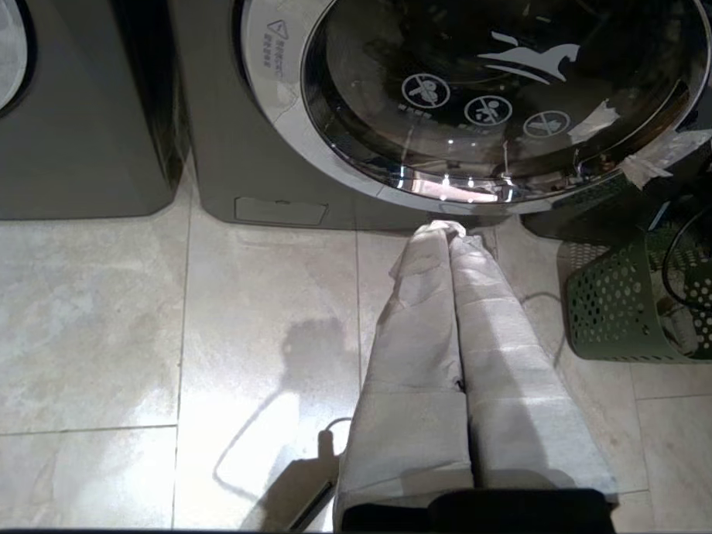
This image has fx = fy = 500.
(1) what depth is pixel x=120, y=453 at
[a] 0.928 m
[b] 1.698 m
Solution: a
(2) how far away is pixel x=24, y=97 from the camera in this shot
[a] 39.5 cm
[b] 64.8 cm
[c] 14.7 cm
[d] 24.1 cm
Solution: b
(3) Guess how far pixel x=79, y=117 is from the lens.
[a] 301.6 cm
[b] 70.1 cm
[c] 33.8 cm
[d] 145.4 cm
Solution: b
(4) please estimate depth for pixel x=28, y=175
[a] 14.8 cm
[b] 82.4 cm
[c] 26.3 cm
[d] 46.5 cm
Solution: b
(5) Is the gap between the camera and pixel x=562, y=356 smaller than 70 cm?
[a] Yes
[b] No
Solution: b
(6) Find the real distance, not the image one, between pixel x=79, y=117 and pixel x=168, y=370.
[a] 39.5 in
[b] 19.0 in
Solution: b
